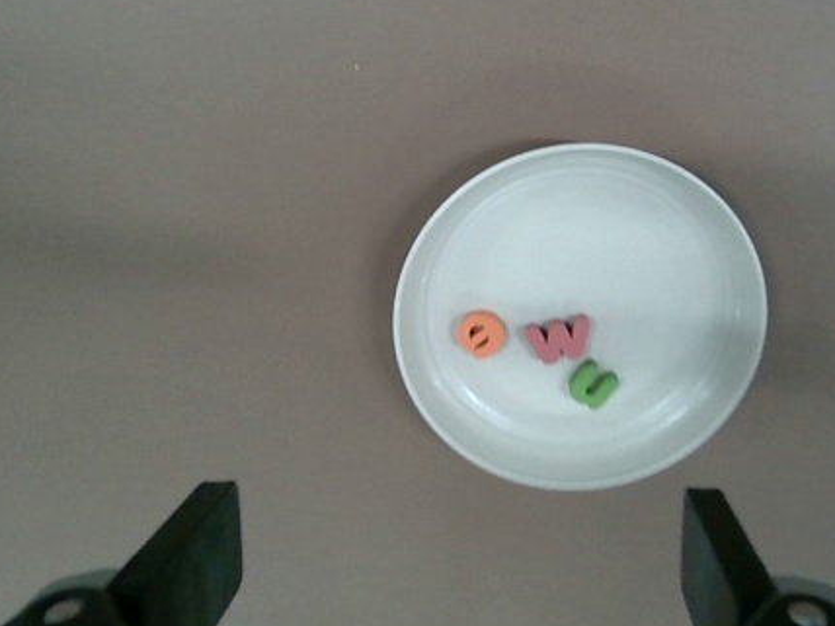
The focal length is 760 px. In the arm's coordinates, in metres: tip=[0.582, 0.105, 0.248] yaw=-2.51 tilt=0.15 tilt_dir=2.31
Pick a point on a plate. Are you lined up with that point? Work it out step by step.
Plate: pixel (611, 234)
Going straight down, the gripper lands at: (484, 222)
Offset right in the image ≈ 0.068 m
Offset up in the image ≈ -0.009 m
Image right, in the arm's axes = (cos(yaw), sin(yaw)) = (cos(-2.51), sin(-2.51)) = (-0.807, -0.590)
Image up, in the arm's axes = (-sin(yaw), cos(yaw)) = (0.590, -0.807)
Move = offset right × image right + offset up × image up = 0.068 × (-0.807, -0.590) + (-0.009) × (0.590, -0.807) = (-0.060, -0.033) m
Target = tip + move = (0.582, 0.105) + (-0.060, -0.033) = (0.522, 0.072) m
Distance to move = √((-0.060)² + (-0.033)²) = 0.068 m
Lined up (within 0.02 m)? 0.068 ≥ 0.02, so no
